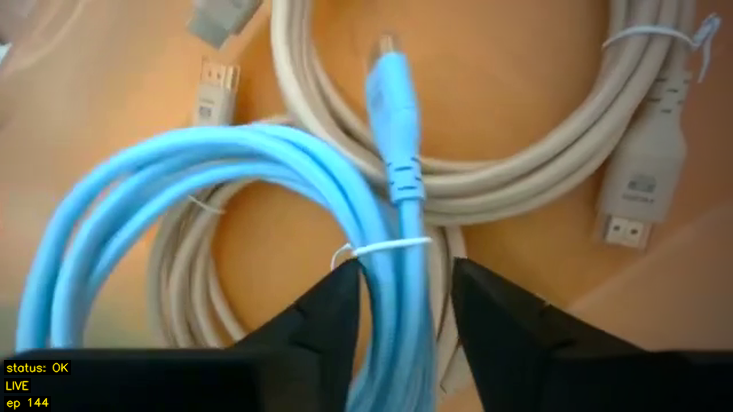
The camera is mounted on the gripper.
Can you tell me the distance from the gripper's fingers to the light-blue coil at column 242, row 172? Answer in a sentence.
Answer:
The gap between the jaw tips and the light-blue coil at column 242, row 172 is about 61 mm.
